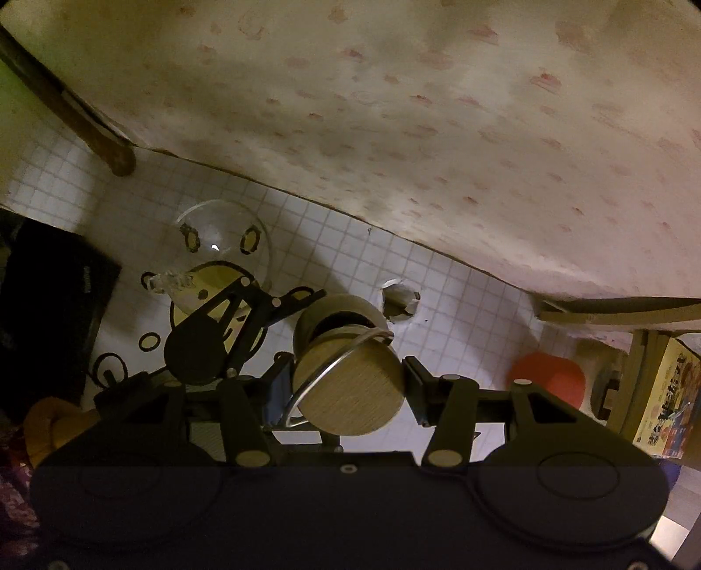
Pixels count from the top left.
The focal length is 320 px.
<question>How far away does the point at <535, 157> sit from the point where this was shot?</question>
<answer>12.6 cm</answer>
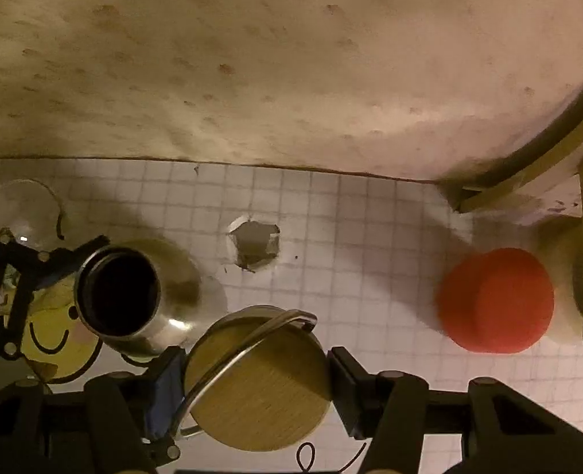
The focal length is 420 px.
<question>How far away does the point at <197, 242> sit from the point where this was shot?</question>
<answer>36.5 cm</answer>
